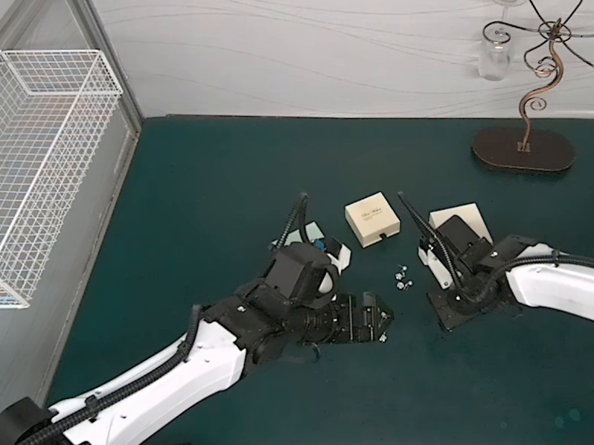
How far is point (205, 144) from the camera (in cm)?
120.6
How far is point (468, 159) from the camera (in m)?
1.192
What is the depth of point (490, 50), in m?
1.059
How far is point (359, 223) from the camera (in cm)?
102.3
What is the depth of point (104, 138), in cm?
77.2
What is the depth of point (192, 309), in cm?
57.4
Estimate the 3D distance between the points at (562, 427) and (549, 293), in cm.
33.0
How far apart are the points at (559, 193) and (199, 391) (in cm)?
82.2
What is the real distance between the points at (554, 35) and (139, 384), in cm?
80.9
